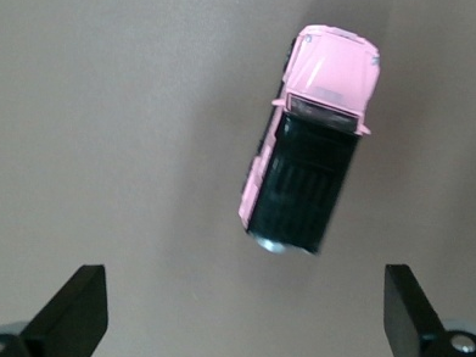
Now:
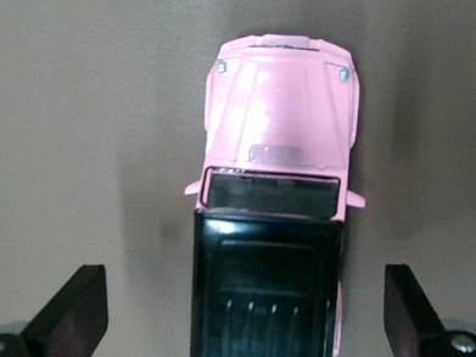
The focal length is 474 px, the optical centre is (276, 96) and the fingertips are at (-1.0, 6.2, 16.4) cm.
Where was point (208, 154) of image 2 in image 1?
[289, 85]
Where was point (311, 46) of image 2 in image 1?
[358, 40]
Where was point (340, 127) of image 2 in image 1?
[365, 89]
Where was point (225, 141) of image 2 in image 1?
[301, 81]
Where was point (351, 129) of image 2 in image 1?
[366, 90]
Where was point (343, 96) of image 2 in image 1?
[371, 72]
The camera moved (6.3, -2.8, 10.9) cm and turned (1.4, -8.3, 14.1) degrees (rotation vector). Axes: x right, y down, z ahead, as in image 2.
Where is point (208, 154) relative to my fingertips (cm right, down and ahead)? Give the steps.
Match in image 1: (289, 85)
Lens distortion: small
Without the rotation = (289, 85) rotated by (-1.4, 8.3, -14.1) degrees = (356, 85)
Shift in x = 356 − 208 = 148 px
Pixels from centre = 356 − 276 = 80 px
Depth = (focal length × move right − pixels from centre × move ahead) / shift = (474 × 6.3 − 80 × 10.9) / 148 = (2986.2 − 872) / 148 = 2114.2 / 148 = 14.3 cm
Right of the camera = (x − centre x) × depth / focal length = (208 − 276) × 14.3 / 474 = -2.1 cm
Down from the camera = (y − centre y) × depth / focal length = (154 − 96) × 14.3 / 474 = 1.7 cm
From the fingertips = (right, down, depth) − fingertips = (-2.1, 1.7, 14.3) − (-1.0, 6.2, 16.4) = (-1.1, -4.5, -2.1) cm
Between the fingers? no
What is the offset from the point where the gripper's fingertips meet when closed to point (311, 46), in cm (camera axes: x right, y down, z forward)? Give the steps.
Match in image 1: (358, 40)
Lens distortion: small
Without the rotation = (358, 40) rotated by (-1.4, 8.3, -14.1) degrees = (414, 22)
Shift in x = 414 − 311 = 103 px
Pixels from centre = 414 − 276 = 138 px
Depth = (focal length × move right − pixels from centre × move ahead) / shift = (474 × 6.3 − 138 × 10.9) / 103 = (2986.2 − 1504.2) / 103 = 1482 / 103 = 14.4 cm
Right of the camera = (x − centre x) × depth / focal length = (311 − 276) × 14.4 / 474 = 1.1 cm
Down from the camera = (y − centre y) × depth / focal length = (46 − 96) × 14.4 / 474 = -1.5 cm
From the fingertips = (right, down, depth) − fingertips = (1.1, -1.5, 14.4) − (-1.0, 6.2, 16.4) = (2.1, -7.7, -2.0) cm
Between the fingers? no
